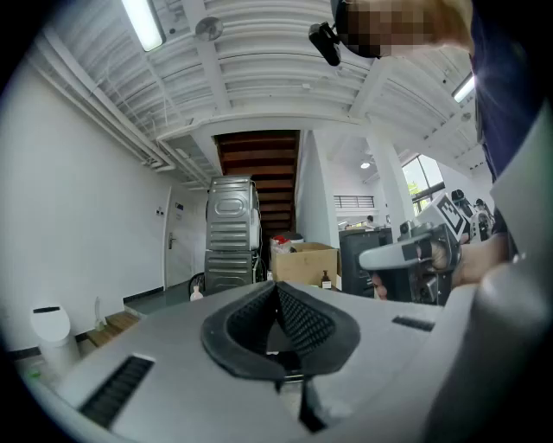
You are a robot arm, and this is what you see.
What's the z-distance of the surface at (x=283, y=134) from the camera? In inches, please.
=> approximately 69.6 in
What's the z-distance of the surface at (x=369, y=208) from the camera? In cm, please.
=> approximately 618.3 cm
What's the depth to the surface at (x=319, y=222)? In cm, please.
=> approximately 157.5 cm
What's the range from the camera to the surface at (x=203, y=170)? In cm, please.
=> approximately 233.2 cm
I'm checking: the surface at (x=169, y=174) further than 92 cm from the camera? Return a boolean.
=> true
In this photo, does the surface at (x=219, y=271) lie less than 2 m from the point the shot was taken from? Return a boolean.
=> true
